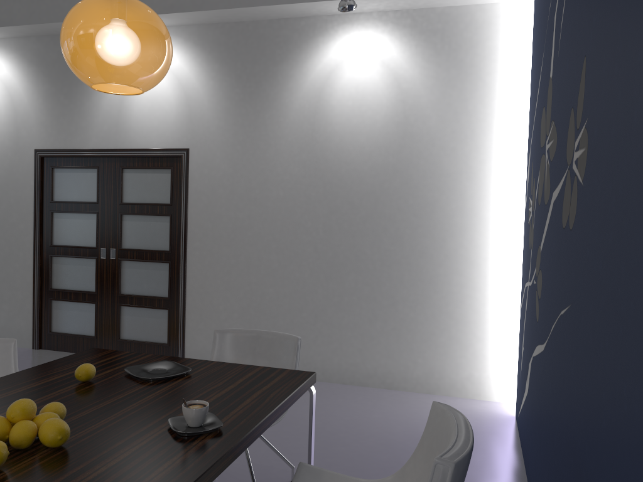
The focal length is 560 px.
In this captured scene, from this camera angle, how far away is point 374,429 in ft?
12.6

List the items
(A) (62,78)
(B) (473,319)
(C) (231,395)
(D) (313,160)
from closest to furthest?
(C) (231,395) < (B) (473,319) < (D) (313,160) < (A) (62,78)

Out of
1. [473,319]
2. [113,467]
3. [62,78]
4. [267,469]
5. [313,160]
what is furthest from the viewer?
[62,78]

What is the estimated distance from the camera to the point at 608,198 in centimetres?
142

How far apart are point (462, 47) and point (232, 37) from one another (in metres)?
2.05

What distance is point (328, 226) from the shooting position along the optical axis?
486 centimetres

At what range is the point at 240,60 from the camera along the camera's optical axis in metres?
5.04

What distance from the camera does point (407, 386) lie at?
4.71 m

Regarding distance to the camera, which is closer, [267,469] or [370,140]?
[267,469]

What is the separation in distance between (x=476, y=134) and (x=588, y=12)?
106 inches

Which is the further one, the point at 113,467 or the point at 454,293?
the point at 454,293

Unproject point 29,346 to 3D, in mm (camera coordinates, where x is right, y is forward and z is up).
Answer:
(-3028, 5781, -1092)

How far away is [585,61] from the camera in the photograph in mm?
1847

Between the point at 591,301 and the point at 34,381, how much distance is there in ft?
6.47

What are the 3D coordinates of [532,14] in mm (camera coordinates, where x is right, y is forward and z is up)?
(1648, 4357, 1771)

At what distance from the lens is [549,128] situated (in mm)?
2806

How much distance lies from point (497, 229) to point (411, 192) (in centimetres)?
75

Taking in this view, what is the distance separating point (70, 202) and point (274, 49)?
2.57m

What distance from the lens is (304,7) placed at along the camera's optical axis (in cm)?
465

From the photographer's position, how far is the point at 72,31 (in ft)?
5.70

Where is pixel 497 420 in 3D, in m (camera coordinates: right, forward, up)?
(1.29, 4.10, -1.32)

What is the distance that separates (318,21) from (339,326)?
267 cm
